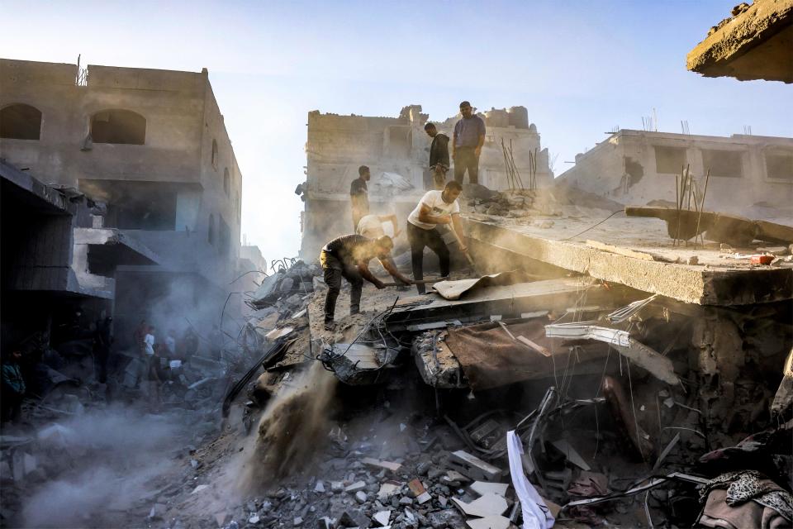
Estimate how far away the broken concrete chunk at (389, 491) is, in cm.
413.7
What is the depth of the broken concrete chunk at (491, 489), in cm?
395.7
